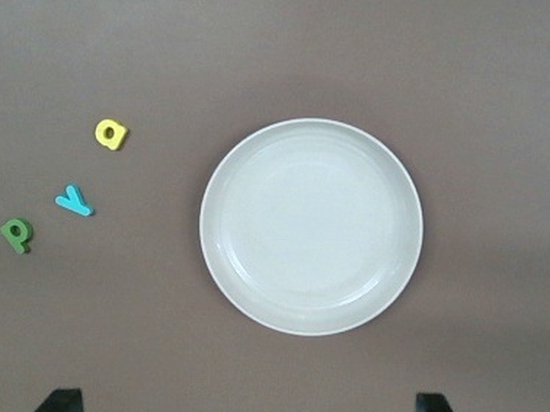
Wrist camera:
What's the range from the camera to pixel (374, 40)?
=> 49.2 cm.
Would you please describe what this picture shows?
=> A round, pale plate sits on a plain brownish-grey surface, with yellow, blue and green toy letters to its left and two dark gripper tips at the bottom edge.
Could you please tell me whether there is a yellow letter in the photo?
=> Yes, there is a yellow letter on the left side.
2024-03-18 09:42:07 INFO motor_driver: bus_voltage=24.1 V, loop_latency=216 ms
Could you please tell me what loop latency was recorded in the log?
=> The recorded loop latency was 216 ms.
From this vantage point, how far off is pixel (175, 29)?
=> 50.7 cm.
Please tell me the depth of the beige plate at (312, 226) as seen from the camera.
=> 52.3 cm.
In three-dimensional space, how far apart are pixel (200, 117) and the beige plate at (312, 226)?
=> 14.4 cm.
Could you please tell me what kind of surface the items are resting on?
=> A plain, brownish-grey surface.
